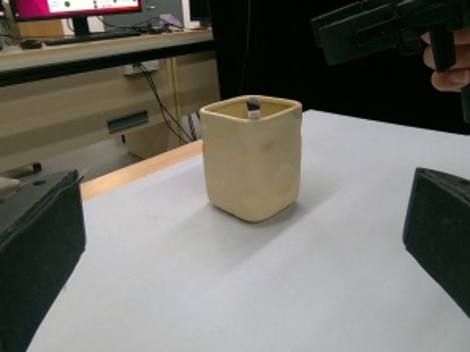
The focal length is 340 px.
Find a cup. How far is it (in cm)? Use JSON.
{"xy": [250, 138], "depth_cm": 30.0}
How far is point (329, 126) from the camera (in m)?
0.607
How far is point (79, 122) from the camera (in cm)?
146.3
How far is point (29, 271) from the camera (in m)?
0.070
